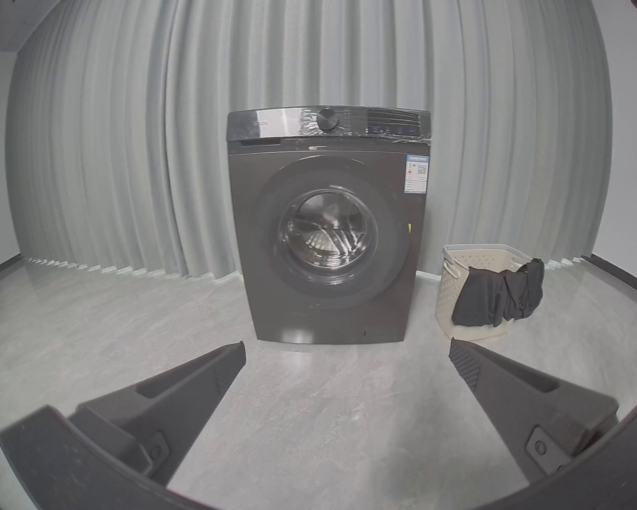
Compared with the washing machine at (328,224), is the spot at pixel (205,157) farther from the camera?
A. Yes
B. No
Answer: A
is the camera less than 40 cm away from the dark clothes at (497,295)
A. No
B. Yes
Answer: A
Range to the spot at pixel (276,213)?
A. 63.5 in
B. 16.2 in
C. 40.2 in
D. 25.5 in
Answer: D
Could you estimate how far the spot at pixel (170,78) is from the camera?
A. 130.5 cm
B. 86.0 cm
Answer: B
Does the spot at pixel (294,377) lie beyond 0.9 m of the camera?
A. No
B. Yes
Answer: A
